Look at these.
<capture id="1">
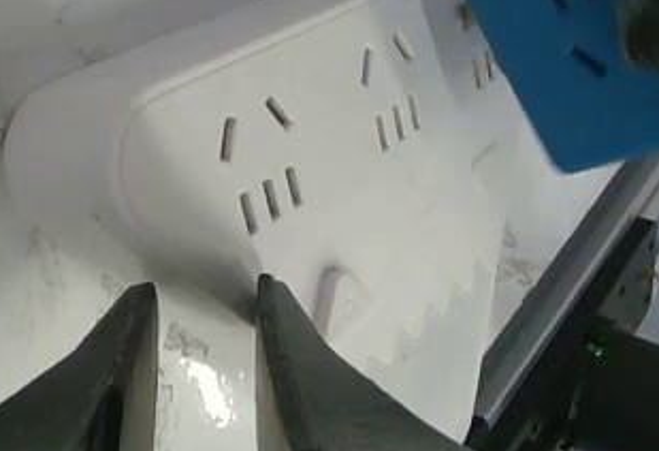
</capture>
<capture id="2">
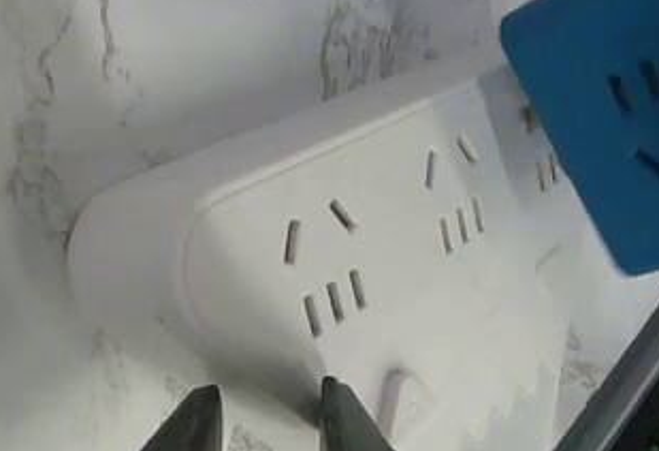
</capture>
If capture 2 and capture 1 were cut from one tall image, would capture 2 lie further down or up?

Up.

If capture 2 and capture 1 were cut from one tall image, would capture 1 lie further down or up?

Down.

